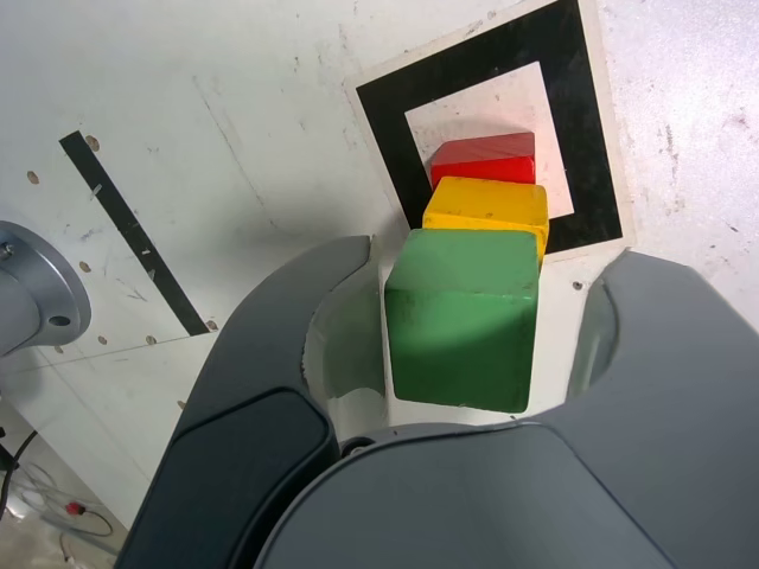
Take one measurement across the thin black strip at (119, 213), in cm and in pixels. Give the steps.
Real size ≈ 14.9 cm
Endpoints: (68, 136), (200, 333)
Size in pixels = √((200 − 68)² + (333 − 136)²) = 237 px
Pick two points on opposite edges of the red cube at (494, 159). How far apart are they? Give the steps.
Real size ≈ 4.0 cm
Endpoints: (431, 163), (534, 158)
Size in pixels = √((534 − 431)² + (163 − 158)²) = 103 px
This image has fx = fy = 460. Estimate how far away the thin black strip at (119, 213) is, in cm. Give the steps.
Depth = focal length × real size ÷ size in pixels = 460 × 14.9 ÷ 237 = 28.9 cm
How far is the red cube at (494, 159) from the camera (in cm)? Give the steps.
Depth = focal length × real size ÷ size in pixels = 460 × 4.0 ÷ 103 = 17.9 cm
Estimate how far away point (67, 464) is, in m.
0.506
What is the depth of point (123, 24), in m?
0.232
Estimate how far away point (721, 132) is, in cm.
18.5
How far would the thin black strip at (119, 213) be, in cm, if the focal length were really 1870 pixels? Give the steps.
Depth = focal length × real size ÷ size in pixels = 1870 × 14.9 ÷ 237 = 117.6 cm
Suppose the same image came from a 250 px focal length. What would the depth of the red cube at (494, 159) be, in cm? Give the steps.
Depth = focal length × real size ÷ size in pixels = 250 × 4.0 ÷ 103 = 9.7 cm
